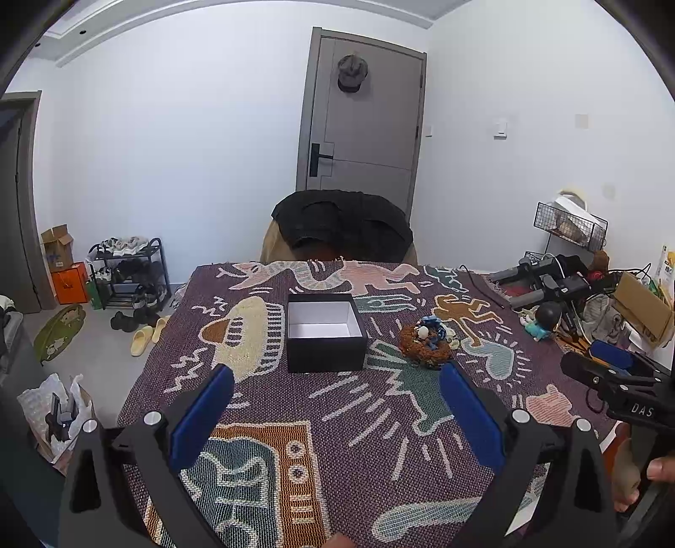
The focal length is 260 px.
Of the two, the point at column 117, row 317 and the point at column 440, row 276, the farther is the point at column 117, row 317.
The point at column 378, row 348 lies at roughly 400 mm from the camera.
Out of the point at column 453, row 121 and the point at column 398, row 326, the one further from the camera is the point at column 453, row 121.
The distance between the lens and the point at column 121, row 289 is 1549 mm.
